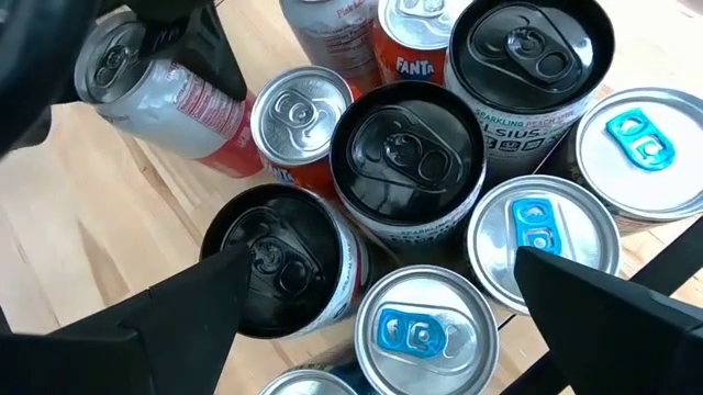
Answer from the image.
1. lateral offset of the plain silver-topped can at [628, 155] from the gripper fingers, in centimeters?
Right 9.1 cm
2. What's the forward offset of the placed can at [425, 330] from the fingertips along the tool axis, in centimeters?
1.1 cm
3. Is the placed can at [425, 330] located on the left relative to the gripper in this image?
No
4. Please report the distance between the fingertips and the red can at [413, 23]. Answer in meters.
0.127 m
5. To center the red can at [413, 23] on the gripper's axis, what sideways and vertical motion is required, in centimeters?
Right 1.7 cm / up 7.5 cm
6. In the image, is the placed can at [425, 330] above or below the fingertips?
Below
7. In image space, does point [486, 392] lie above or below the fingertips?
Below
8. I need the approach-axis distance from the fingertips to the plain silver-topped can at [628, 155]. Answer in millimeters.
34 mm
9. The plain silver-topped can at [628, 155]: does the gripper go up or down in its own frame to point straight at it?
Up
